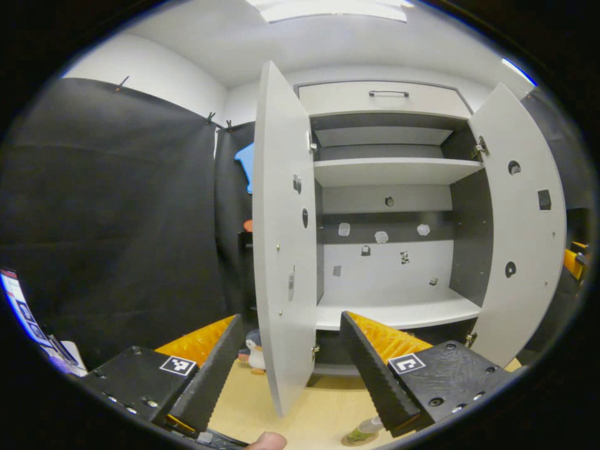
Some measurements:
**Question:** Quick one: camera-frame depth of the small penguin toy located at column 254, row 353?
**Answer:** Roughly 55 cm.

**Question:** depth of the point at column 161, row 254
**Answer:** Roughly 72 cm.

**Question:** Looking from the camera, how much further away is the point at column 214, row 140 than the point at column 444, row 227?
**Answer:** Roughly 47 cm.

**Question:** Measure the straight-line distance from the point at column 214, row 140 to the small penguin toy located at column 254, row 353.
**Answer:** Roughly 127 cm.

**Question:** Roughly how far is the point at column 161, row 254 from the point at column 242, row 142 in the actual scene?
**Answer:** Roughly 84 cm.

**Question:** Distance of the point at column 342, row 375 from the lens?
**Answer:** Roughly 39 cm.

